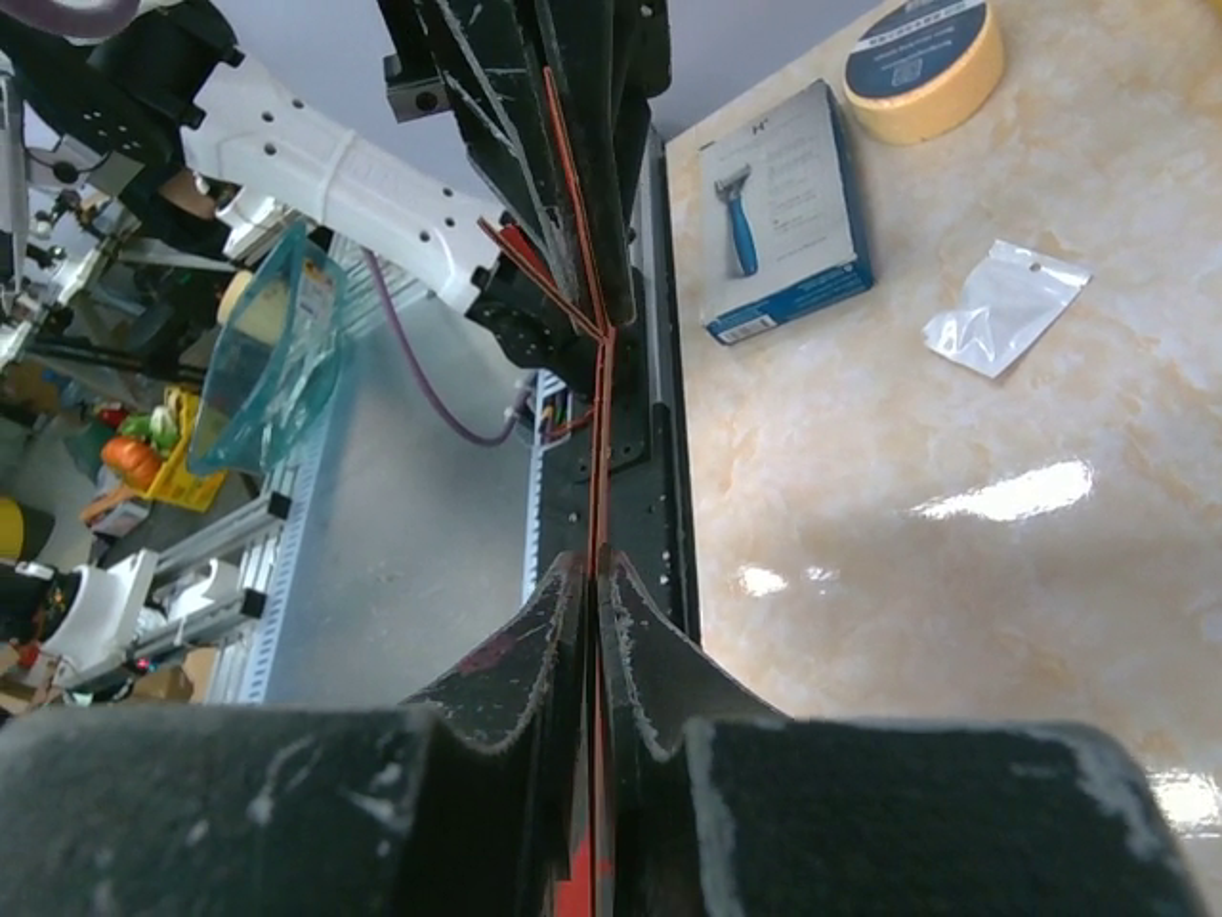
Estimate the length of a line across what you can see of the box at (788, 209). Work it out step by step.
True size ≈ 11.6 cm
Opposite edges: (703, 227), (858, 195)
Size in the image = √((858 - 703)² + (227 - 195)²) = 158 px
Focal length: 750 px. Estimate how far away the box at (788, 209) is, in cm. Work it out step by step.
Depth = focal length × true size / size in the image = 750 × 11.6 / 158 = 55.1 cm
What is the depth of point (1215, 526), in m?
0.319
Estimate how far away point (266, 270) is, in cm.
105.2
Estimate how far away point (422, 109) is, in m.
0.209
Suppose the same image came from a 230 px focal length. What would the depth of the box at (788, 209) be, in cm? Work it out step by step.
Depth = focal length × true size / size in the image = 230 × 11.6 / 158 = 16.9 cm
